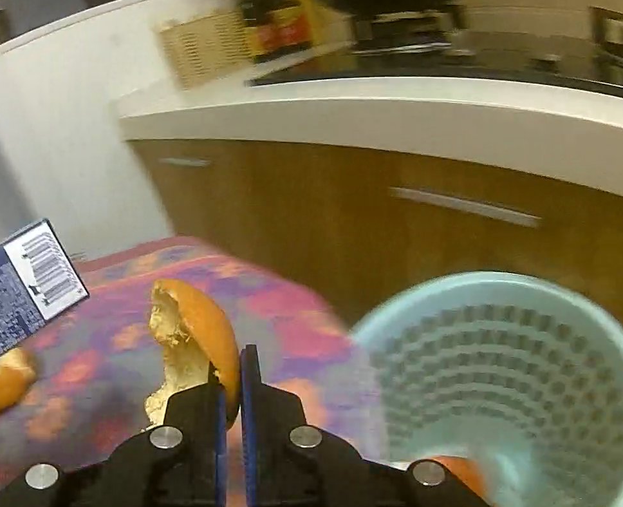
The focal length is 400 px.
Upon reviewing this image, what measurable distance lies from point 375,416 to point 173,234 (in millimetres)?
780

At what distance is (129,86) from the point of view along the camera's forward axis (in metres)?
0.727

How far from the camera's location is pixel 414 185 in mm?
378

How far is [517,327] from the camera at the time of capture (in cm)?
35.0

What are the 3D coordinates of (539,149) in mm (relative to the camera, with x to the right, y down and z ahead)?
(174, -76, 255)

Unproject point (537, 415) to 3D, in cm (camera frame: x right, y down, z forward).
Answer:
(26.0, 17.1, 36.2)

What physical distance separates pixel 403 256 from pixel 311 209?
0.449 feet

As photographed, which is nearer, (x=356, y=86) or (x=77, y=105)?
(x=356, y=86)

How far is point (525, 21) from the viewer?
2.063 ft

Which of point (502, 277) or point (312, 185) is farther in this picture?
point (312, 185)

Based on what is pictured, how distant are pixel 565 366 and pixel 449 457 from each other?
185 mm

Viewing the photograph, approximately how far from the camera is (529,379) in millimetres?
363

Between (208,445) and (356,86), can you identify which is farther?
(356,86)

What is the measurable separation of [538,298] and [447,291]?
0.091 m

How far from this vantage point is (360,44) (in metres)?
0.608

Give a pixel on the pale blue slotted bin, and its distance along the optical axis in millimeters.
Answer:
[519,406], 385 millimeters

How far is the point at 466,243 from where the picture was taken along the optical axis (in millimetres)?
372

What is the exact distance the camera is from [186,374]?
116mm
